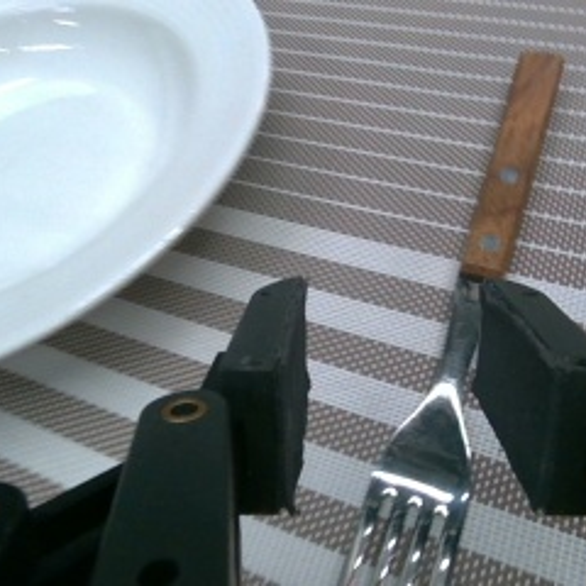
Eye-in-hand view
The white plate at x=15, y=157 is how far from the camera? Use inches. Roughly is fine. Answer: The depth is 8 in.
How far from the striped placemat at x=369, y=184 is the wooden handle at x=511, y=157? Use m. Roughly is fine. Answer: They're about 0.05 m apart.
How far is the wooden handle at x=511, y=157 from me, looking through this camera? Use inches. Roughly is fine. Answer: Its depth is about 7 in.
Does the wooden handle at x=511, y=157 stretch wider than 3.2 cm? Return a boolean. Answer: false
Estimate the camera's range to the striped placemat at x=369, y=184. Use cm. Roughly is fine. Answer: Approximately 18 cm.
